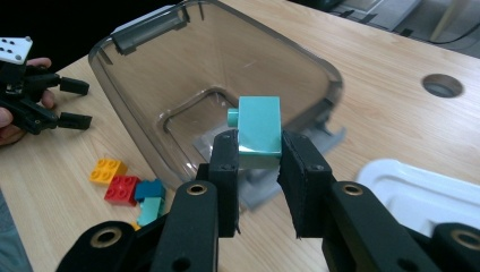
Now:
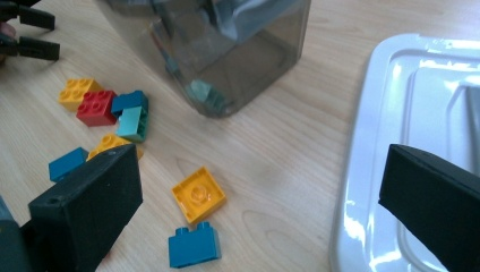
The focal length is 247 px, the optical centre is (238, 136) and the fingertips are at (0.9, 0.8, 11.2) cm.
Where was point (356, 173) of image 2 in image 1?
out of view
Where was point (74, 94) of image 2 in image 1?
[103, 176]
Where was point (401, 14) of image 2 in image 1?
[388, 132]
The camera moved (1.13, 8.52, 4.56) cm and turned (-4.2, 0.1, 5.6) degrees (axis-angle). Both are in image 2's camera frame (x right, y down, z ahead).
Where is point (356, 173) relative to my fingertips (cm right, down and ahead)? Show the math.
Same point in image 1: out of view, so can't triangulate
Depth ≈ 17.4 cm
Right of the camera = (x - centre x) * depth / focal length = (356 - 238) * 17.4 / 247 = 8.3 cm
Down from the camera = (y - centre y) * depth / focal length = (173 - 136) * 17.4 / 247 = 2.6 cm
Offset = (right, down, depth) - fingertips = (8.3, 2.6, 17.4) - (0.9, 0.8, 11.2) = (7.4, 1.8, 6.2) cm
Would closing now pinch that exact spot? no
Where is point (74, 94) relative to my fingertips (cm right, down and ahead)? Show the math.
Same point in image 1: (103, 176)
Lens distortion: small
With the camera's turn undone = (103, 176) rotated by (4.2, -0.1, -5.6) degrees = (108, 170)
Parallax in y = 170 - 94 = 76 px
Pixels from centre = 170 - 136 = 34 px
Depth = (focal length * move down - pixels from centre * move ahead) / parallax = (247 * 8.52 - 34 * 4.56) / 76 = (2104.44 - 155.04) / 76 = 1949.4 / 76 = 25.7 cm
Right of the camera ≈ -17.3 cm
Down from the camera ≈ -4.4 cm
Offset = (right, down, depth) - fingertips = (-17.3, -4.4, 25.7) - (0.9, 0.8, 11.2) = (-18.2, -5.2, 14.5) cm
Would closing now pinch that exact spot? no
